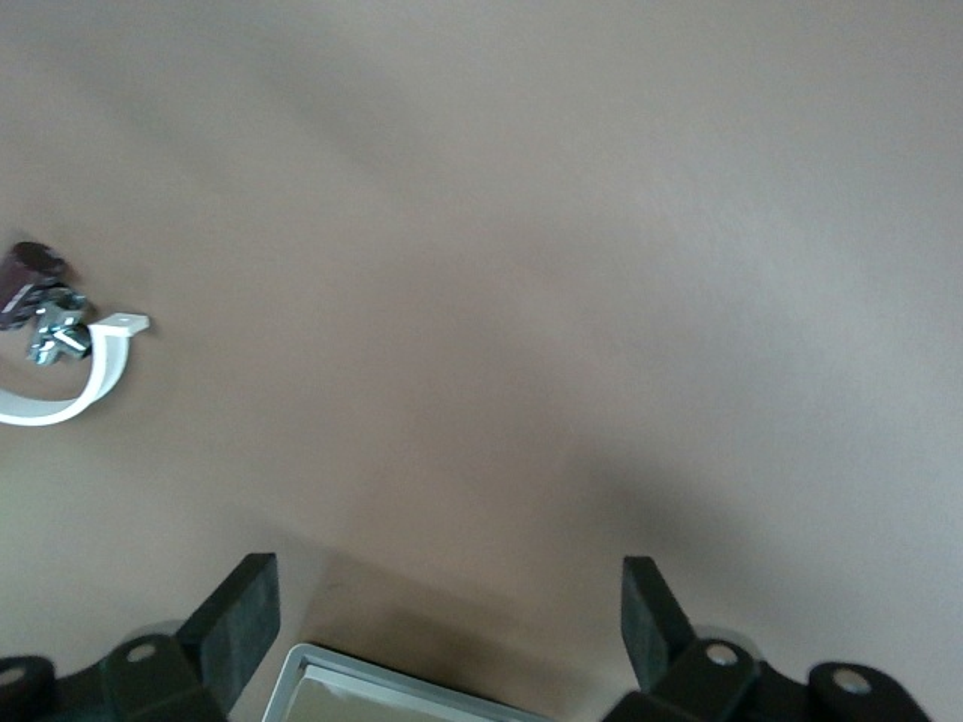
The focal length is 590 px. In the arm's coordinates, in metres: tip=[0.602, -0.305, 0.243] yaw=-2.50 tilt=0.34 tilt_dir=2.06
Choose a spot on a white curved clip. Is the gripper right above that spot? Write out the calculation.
White curved clip: pixel (106, 363)
Going straight down, the gripper lands at: (489, 309)
Offset right in the picture ≈ -0.265 m
Offset up in the picture ≈ -0.032 m
Picture right, in the arm's axes = (cos(yaw), sin(yaw)) = (cos(-2.50), sin(-2.50)) = (-0.801, -0.598)
Picture up, in the arm's axes = (-sin(yaw), cos(yaw)) = (0.598, -0.801)
Move = offset right × picture right + offset up × picture up = -0.265 × (-0.801, -0.598) + (-0.032) × (0.598, -0.801) = (0.193, 0.184) m
New position = tip + move = (0.602, -0.305) + (0.193, 0.184) = (0.795, -0.121) m
Distance to move = √(0.193² + 0.184²) = 0.267 m
Lined up (within 0.02 m)? 0.267 ≥ 0.02, so no
